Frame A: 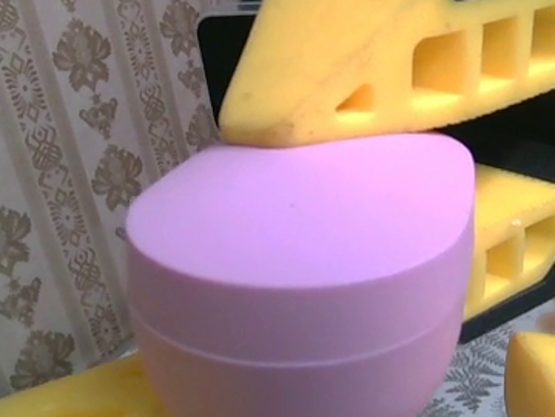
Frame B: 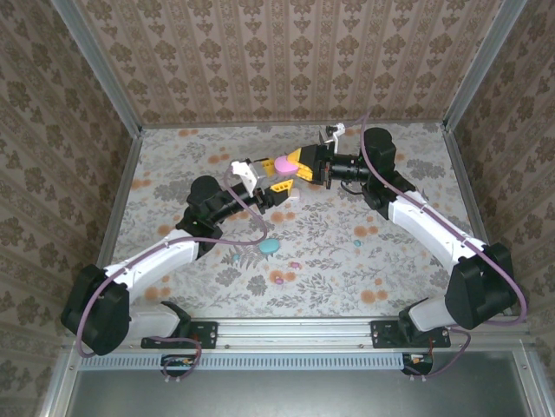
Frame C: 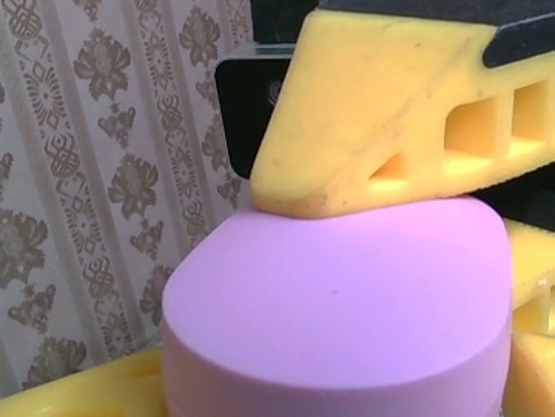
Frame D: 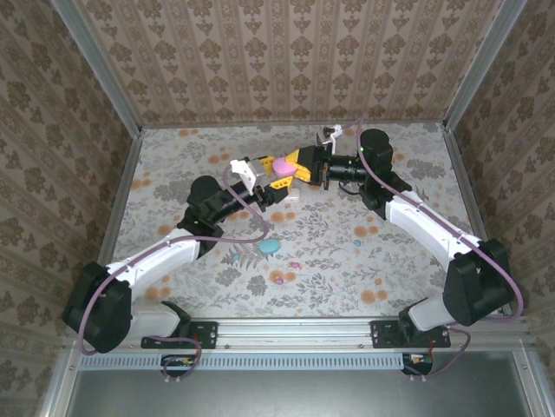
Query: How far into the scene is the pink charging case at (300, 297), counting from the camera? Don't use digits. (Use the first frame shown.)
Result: fifty-five millimetres
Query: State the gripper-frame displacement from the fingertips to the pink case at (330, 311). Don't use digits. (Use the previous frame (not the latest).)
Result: four millimetres left / twenty-eight millimetres up / nineteen millimetres back
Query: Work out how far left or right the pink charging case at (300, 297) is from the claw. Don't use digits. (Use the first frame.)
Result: six millimetres left
